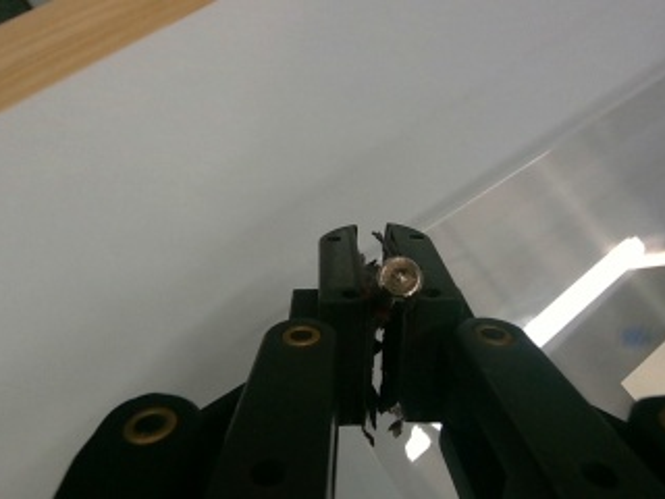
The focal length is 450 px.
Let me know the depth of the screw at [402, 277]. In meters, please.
0.083 m.

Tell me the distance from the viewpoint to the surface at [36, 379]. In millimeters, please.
152 mm.

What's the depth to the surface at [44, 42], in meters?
0.243 m.

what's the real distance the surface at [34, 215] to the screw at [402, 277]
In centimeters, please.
16.5 cm.

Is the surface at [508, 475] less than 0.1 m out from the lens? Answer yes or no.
Yes.

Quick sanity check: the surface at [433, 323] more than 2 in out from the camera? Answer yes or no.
Yes.

